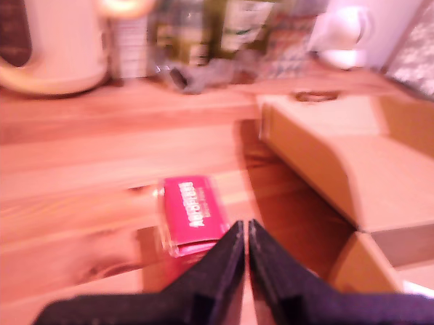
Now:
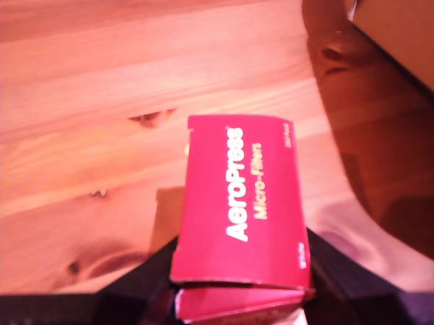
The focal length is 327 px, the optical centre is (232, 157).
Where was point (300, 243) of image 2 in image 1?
moved
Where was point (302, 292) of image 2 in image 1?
moved
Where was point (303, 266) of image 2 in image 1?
moved
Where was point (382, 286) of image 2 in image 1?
on the gripper
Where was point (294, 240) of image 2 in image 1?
moved
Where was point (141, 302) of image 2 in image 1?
on the gripper
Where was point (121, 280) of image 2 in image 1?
on the gripper
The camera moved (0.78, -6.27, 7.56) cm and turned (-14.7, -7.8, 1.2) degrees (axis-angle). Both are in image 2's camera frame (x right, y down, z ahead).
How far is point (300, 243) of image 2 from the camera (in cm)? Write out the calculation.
Match in image 1: it moved, so can't triangulate
Depth ≈ 9.5 cm
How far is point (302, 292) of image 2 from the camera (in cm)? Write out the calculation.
Match in image 1: it moved, so can't triangulate
Depth ≈ 8.8 cm
